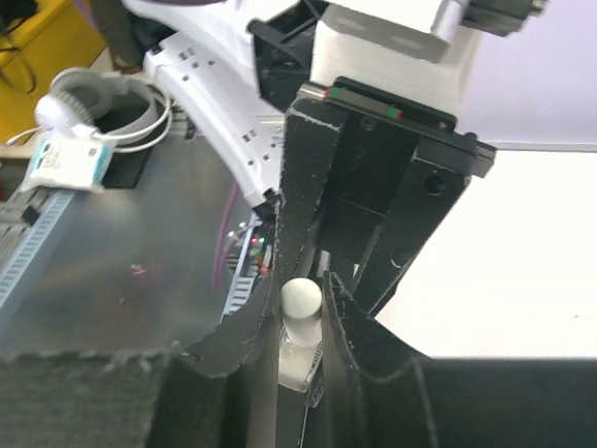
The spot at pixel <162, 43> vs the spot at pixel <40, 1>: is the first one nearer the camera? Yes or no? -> yes
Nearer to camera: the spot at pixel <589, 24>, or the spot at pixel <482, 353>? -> the spot at pixel <482, 353>
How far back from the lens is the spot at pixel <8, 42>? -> 2142 mm
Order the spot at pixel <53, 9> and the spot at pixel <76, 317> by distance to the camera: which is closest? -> the spot at pixel <76, 317>
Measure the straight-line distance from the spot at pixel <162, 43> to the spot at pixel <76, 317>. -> 386 mm
